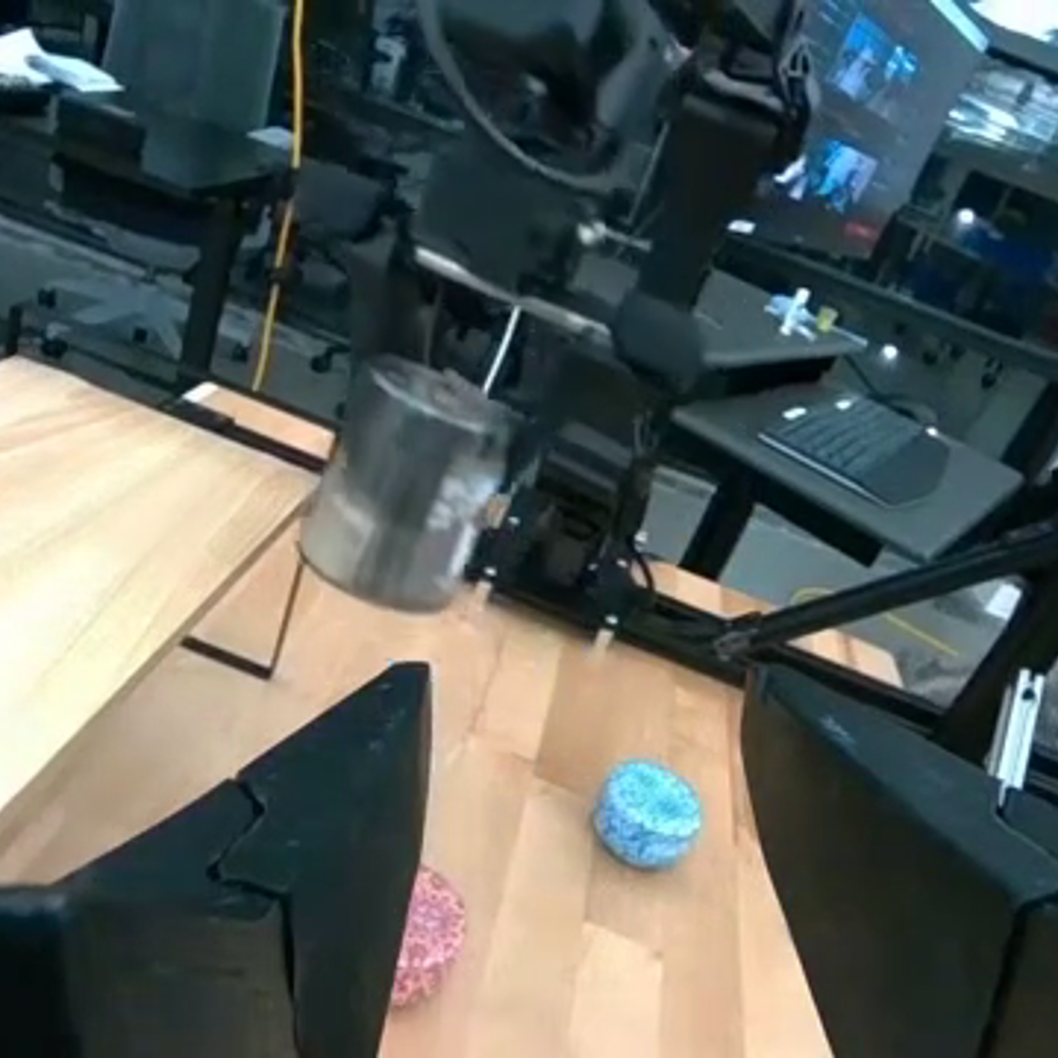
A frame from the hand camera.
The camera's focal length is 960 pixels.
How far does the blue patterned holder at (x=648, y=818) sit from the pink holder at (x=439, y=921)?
Looks like 16.4 centimetres.
